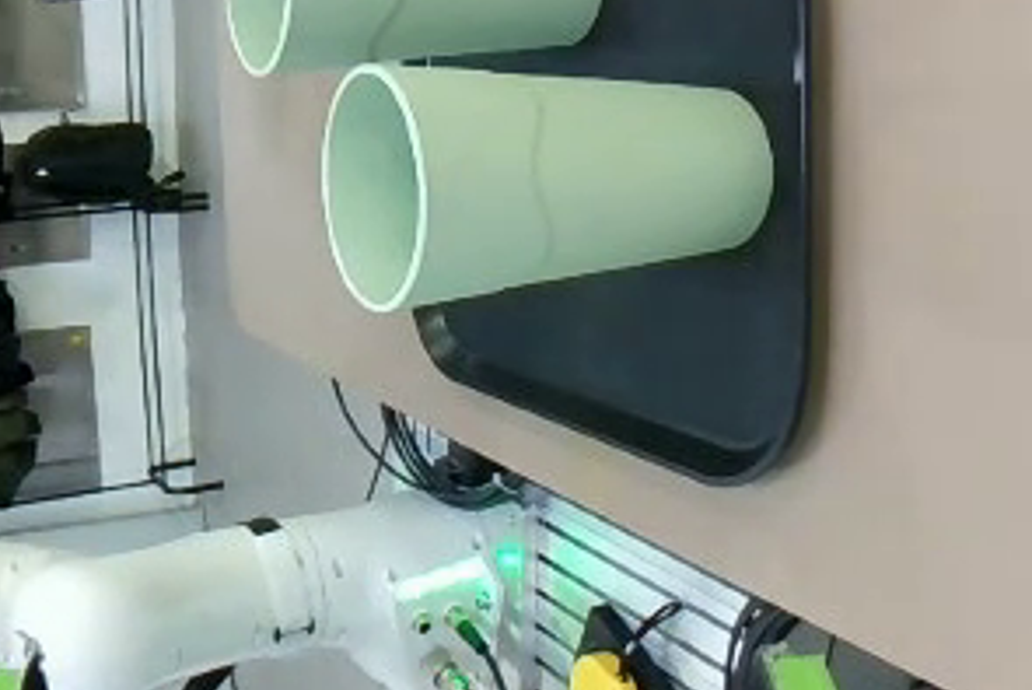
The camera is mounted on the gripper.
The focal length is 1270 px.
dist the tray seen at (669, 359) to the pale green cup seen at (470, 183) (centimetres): 18.6
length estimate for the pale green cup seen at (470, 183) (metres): 0.173
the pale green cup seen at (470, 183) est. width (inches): 2.8
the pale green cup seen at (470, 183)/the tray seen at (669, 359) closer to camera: pale green cup
